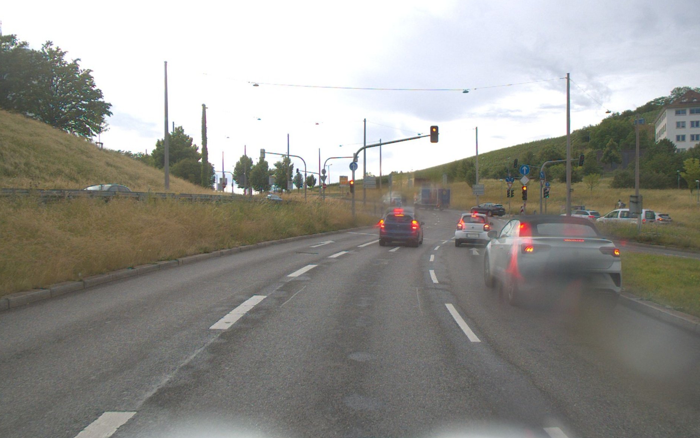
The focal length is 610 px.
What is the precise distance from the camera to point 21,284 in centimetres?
958

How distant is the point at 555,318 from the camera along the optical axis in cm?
922

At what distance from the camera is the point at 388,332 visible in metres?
7.83

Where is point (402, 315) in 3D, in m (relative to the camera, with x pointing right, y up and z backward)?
(0.79, -1.39, -9.10)

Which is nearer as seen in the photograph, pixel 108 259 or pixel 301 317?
pixel 301 317

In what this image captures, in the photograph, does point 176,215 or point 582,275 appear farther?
point 176,215

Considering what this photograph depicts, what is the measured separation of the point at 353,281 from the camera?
13.0 metres

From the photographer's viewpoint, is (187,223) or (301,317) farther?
(187,223)

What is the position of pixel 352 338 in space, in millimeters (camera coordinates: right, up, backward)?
(35, -1382, -7351)

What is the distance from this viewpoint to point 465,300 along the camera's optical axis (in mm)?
10567

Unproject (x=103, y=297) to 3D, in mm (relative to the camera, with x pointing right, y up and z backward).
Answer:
(-4067, -1233, -10089)

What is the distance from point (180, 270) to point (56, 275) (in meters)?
4.21

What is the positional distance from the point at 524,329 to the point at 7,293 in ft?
25.2

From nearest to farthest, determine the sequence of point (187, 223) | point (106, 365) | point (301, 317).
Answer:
point (106, 365) < point (301, 317) < point (187, 223)

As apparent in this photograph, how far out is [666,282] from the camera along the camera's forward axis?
12.8 meters

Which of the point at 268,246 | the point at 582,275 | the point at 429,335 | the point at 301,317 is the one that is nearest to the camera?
the point at 429,335

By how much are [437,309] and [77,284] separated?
630cm

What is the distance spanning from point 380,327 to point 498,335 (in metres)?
1.56

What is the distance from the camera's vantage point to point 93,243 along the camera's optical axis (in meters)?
12.4

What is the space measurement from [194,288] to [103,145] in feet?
178

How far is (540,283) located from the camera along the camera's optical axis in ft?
31.4

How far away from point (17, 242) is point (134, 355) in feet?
19.0

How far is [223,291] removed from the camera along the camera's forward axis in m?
11.3
